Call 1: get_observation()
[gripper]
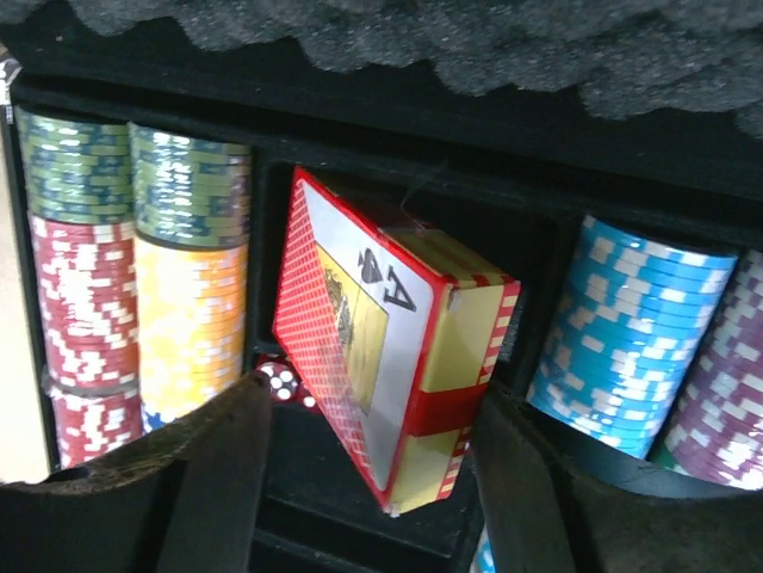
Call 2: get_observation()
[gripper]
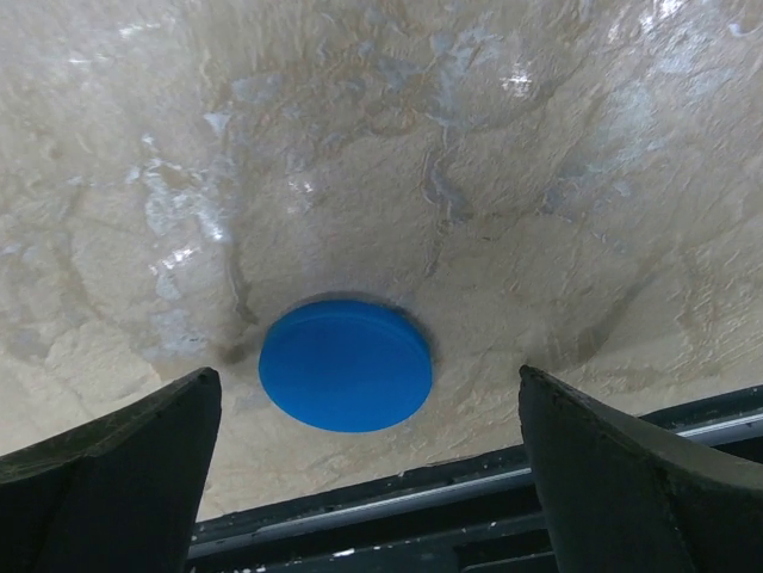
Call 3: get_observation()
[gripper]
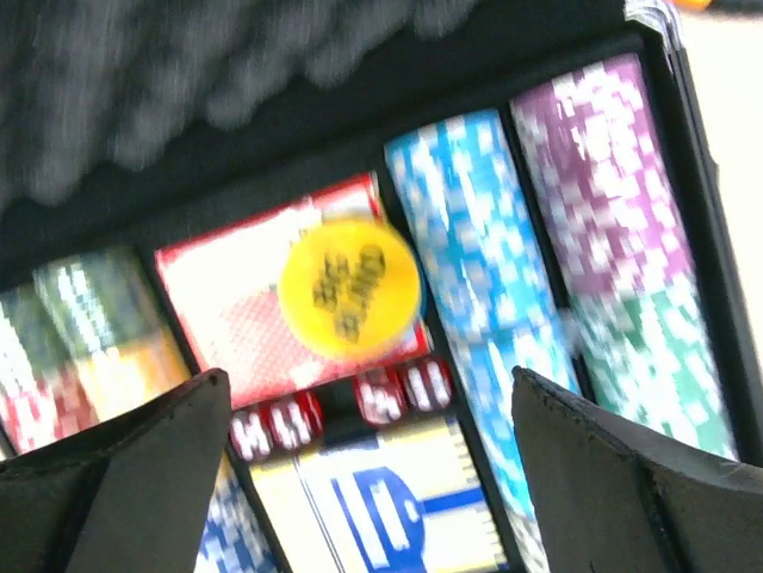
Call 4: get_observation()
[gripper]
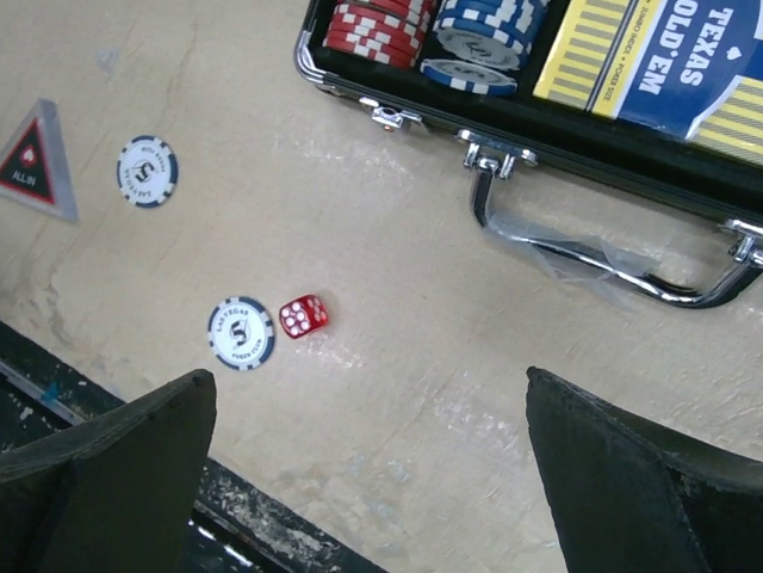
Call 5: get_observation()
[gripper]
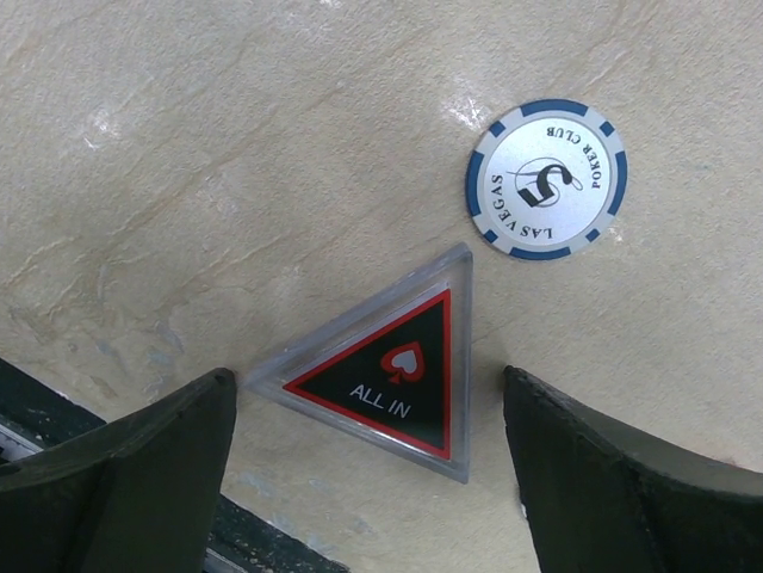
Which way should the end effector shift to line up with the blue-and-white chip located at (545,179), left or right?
right
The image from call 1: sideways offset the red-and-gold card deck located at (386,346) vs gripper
right: 0.005 meters
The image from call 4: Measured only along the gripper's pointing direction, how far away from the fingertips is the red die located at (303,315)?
about 0.082 meters
